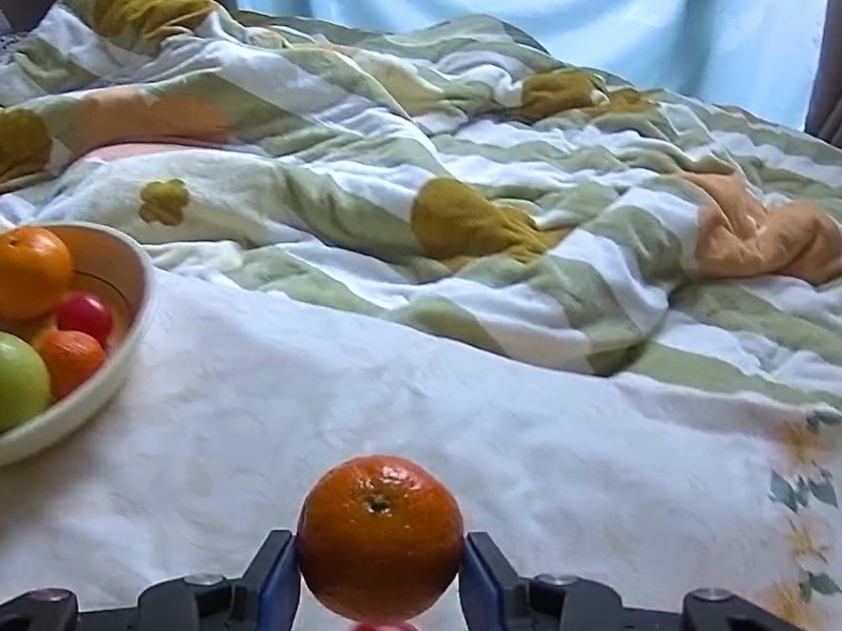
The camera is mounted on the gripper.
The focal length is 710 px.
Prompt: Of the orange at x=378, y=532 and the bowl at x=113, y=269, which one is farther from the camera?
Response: the bowl

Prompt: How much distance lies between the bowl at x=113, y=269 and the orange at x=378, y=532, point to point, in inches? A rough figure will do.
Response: 13 inches

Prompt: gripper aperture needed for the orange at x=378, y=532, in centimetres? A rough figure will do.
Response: 3 centimetres

